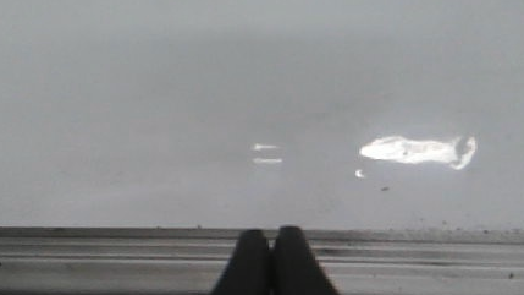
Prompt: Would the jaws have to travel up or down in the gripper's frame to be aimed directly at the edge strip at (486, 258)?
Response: down

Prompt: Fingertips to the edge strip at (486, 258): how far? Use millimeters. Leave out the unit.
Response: 76

